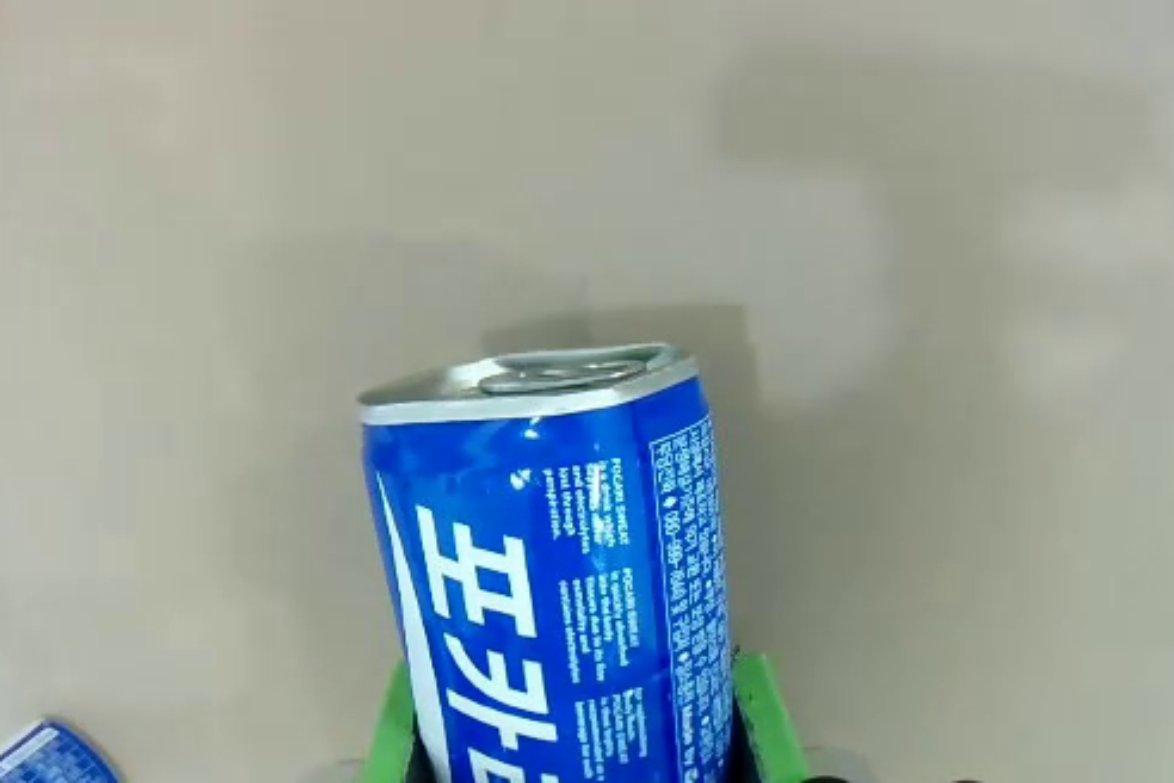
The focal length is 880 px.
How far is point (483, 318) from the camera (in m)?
0.164
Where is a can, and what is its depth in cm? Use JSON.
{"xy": [542, 481], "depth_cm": 10.0}
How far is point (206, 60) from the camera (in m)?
0.165
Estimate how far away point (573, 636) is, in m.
0.103
